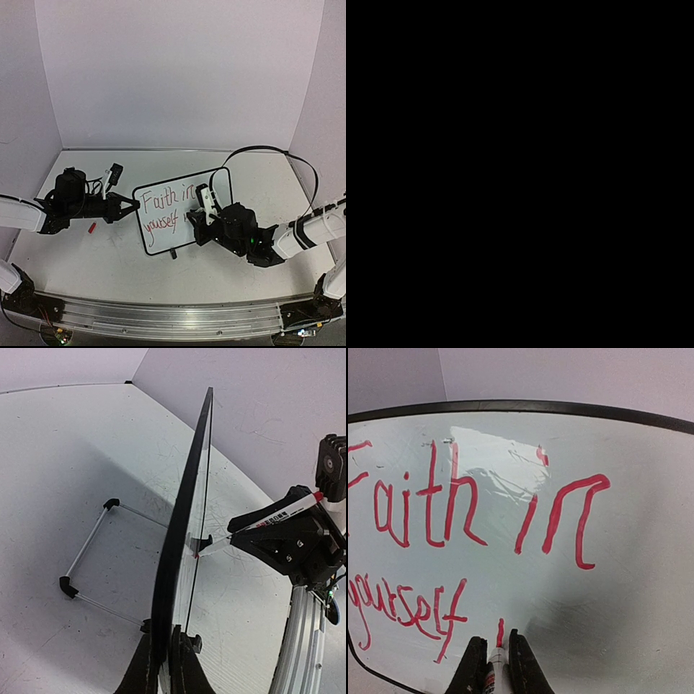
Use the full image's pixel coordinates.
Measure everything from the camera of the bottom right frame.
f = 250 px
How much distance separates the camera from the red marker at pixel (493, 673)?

0.074 m.

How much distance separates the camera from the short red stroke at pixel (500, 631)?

0.123 m.

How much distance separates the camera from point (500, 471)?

0.104 m.

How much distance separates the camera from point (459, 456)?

0.106 m.

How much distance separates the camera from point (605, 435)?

0.094 m.

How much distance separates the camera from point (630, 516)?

0.099 m.

